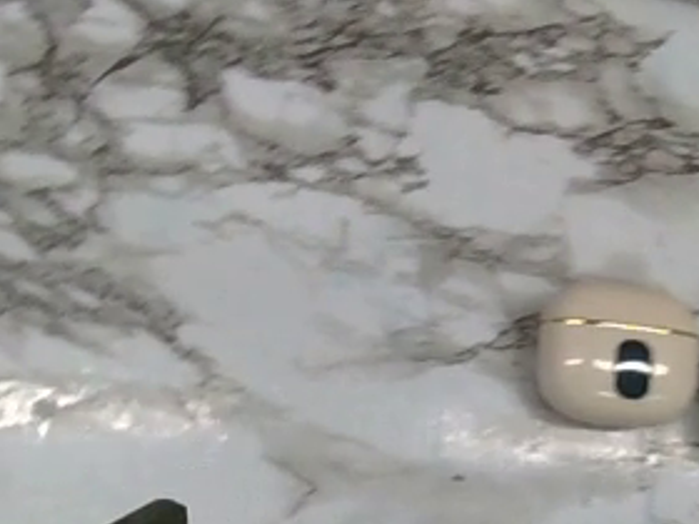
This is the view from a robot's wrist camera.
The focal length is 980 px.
the point at x=203, y=243 depth estimate = 12 inches
the point at x=8, y=437 depth estimate = 11 inches
the point at x=208, y=505 depth estimate = 11 inches
the point at x=575, y=143 depth estimate = 13 inches
the point at x=375, y=230 depth estimate = 13 inches
the point at x=510, y=1 depth estimate = 14 inches
